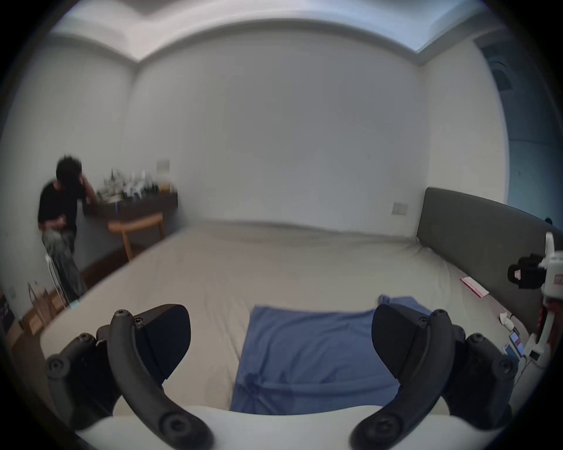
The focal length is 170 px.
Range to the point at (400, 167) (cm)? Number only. 112.9
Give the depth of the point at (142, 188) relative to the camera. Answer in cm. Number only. 98.4
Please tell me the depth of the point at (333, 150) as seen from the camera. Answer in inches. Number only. 45.3
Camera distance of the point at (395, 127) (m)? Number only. 1.036
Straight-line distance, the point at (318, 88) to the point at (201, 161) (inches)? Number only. 44.6
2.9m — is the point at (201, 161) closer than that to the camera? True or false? True.
